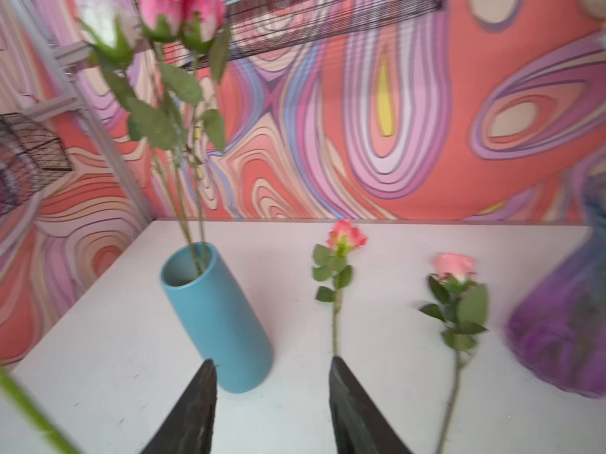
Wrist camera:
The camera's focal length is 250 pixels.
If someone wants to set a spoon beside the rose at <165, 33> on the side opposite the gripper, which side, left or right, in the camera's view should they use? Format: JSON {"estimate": "left"}
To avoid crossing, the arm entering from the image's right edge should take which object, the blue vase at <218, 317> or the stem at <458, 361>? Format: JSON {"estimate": "the stem"}
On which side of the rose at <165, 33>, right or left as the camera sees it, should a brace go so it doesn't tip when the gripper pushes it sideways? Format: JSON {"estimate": "left"}
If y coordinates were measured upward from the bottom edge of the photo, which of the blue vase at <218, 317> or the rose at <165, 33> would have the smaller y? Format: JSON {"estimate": "the blue vase"}
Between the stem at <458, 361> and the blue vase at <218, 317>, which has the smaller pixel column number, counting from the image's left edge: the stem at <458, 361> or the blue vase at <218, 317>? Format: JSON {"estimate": "the blue vase"}
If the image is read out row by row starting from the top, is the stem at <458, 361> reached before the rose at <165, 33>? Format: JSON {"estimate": "no"}
